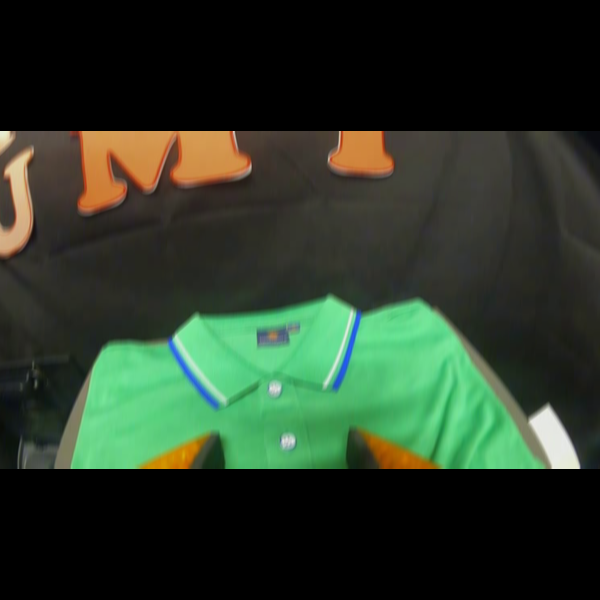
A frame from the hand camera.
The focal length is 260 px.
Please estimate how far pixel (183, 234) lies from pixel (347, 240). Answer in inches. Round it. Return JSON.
{"answer_in": 14}
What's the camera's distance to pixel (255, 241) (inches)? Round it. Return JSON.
{"answer_in": 20}
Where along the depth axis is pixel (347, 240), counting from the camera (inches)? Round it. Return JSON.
{"answer_in": 22}
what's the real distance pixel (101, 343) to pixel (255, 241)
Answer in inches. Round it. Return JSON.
{"answer_in": 20}
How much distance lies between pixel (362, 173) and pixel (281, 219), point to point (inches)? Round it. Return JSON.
{"answer_in": 8}
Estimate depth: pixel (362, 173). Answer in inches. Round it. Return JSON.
{"answer_in": 19}
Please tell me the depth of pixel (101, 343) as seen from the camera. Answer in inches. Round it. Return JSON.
{"answer_in": 21}
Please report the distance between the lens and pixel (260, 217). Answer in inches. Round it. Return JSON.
{"answer_in": 19}
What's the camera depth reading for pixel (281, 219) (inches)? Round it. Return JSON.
{"answer_in": 20}
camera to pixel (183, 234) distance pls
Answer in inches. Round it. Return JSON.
{"answer_in": 19}
